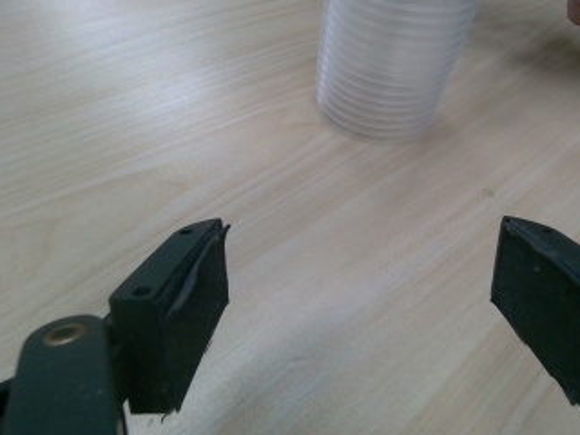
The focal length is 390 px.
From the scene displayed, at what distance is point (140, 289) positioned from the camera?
0.071 meters

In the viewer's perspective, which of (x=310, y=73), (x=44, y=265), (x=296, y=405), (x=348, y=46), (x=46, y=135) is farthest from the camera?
(x=310, y=73)

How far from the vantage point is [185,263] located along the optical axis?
8.0 centimetres

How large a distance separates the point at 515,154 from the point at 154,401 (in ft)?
0.709

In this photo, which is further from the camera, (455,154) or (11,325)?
(455,154)

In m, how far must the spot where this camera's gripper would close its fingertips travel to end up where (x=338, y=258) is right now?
0.054

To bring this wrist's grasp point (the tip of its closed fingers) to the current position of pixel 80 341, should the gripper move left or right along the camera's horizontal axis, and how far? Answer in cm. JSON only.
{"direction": "left", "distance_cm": 5.2}

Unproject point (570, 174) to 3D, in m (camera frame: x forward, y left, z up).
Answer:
(0.204, -0.155, 0.024)

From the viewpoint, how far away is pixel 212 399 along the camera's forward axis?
0.430ft

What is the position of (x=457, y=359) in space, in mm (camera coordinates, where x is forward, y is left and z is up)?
(141, -62, -53)

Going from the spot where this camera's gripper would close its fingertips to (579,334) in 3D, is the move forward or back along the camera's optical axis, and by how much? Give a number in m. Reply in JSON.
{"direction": "back", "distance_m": 0.045}

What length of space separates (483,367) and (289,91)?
176mm

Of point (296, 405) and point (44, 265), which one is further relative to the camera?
point (44, 265)

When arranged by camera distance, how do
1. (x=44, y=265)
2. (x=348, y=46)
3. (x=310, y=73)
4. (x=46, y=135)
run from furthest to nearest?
(x=310, y=73)
(x=46, y=135)
(x=348, y=46)
(x=44, y=265)

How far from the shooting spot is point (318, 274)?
0.526 feet

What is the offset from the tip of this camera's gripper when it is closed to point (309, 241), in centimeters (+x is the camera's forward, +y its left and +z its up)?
(5.8, 1.1, -0.3)

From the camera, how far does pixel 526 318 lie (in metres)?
0.083

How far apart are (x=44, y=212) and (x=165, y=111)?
79 mm

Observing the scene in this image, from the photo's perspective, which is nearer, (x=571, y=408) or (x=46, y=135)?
(x=571, y=408)

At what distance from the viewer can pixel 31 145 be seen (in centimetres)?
19.6

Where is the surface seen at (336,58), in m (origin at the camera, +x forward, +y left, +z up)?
(0.191, -0.023, 0.078)

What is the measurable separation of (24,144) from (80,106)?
3.4 cm

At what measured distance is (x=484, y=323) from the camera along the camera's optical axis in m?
0.150

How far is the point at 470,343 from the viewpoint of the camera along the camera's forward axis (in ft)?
0.475

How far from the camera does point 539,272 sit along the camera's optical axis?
0.078 m

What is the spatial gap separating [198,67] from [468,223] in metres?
0.180

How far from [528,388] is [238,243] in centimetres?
12.4
